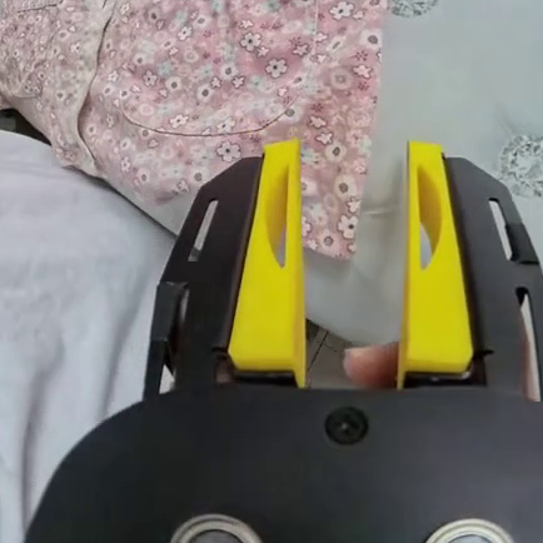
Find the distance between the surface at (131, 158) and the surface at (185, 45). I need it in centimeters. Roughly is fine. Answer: 9 centimeters
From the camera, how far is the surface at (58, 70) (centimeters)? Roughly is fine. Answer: 26 centimeters
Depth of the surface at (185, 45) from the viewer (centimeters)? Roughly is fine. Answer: 20 centimeters
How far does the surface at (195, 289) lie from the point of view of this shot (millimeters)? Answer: 81 millimeters
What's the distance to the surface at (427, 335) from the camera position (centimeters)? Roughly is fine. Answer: 7 centimeters
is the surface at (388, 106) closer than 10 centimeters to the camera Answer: Nope
